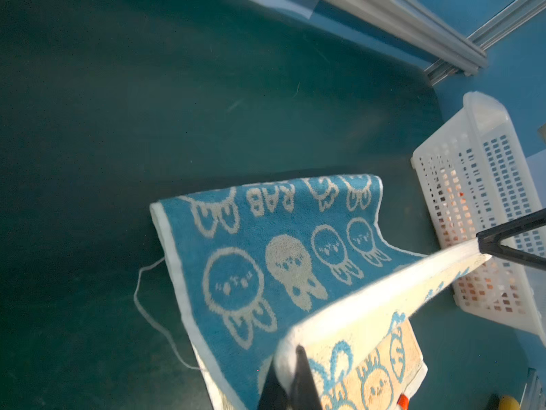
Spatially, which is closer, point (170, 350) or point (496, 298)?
point (170, 350)

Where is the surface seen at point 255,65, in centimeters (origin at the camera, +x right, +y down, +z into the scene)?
(-1.7, -14.0, 25.7)

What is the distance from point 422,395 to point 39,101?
46.1 centimetres

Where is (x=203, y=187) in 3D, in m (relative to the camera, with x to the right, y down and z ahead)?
(-0.057, -0.013, 0.196)

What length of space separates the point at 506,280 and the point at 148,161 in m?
0.451

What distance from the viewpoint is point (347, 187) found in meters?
0.251

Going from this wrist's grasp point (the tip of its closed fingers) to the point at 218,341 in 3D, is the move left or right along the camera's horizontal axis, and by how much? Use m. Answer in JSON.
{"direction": "left", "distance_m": 0.038}

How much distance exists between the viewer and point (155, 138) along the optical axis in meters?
0.187

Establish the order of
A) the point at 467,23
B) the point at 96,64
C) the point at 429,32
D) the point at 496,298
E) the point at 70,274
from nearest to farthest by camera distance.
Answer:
1. the point at 70,274
2. the point at 96,64
3. the point at 496,298
4. the point at 429,32
5. the point at 467,23

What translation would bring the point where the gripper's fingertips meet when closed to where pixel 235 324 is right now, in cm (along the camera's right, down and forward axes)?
(-2.9, 1.7, 5.7)

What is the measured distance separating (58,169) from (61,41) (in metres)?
0.086

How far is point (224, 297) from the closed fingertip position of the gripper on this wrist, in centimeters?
7.6

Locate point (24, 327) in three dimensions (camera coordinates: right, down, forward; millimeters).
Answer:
(-134, 62, 130)

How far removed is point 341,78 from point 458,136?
0.186m

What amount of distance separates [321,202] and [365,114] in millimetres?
190

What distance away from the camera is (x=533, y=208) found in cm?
41.0

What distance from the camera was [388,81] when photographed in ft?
1.331

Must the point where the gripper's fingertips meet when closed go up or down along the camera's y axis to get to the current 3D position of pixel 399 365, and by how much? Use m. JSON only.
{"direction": "down", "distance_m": 0.125}

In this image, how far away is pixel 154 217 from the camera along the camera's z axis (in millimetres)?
165

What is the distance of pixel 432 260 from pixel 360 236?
10.2 centimetres

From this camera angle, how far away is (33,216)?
143 mm

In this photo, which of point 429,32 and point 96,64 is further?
point 429,32

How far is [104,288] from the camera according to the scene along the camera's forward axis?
0.492 feet

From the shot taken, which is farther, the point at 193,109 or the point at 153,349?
the point at 193,109

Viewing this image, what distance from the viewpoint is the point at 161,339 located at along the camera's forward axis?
0.515 ft

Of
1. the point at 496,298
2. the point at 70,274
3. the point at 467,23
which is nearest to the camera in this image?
the point at 70,274

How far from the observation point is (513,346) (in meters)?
0.443
